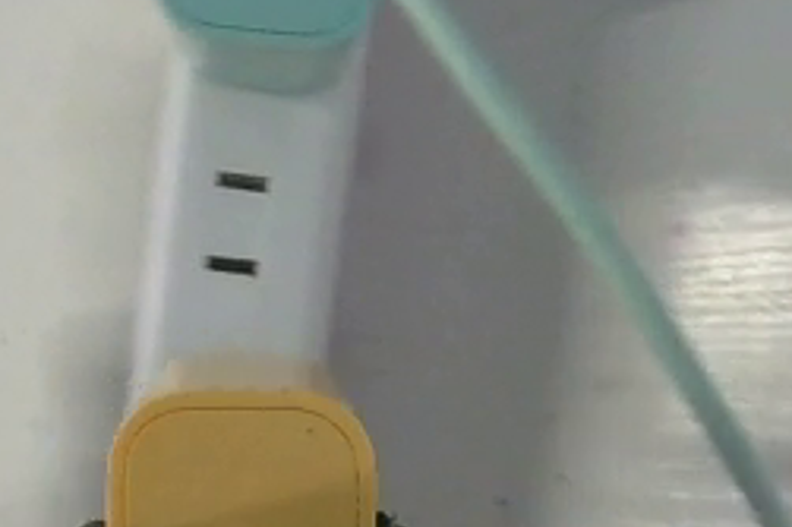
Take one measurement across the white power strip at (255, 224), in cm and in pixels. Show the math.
Real span ≈ 2.4 cm
Edge pixels: (154, 212), (338, 235)
Span in pixels = √((338 − 154)² + (235 − 212)²) = 185 px
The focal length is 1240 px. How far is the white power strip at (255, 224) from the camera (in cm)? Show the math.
Depth = focal length × real span ÷ span in pixels = 1240 × 2.4 ÷ 185 = 16.1 cm
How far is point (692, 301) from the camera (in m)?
0.208
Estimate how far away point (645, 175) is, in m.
0.215
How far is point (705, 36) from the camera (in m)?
0.208
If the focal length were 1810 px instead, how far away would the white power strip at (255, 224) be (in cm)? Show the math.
Depth = focal length × real span ÷ span in pixels = 1810 × 2.4 ÷ 185 = 23.5 cm
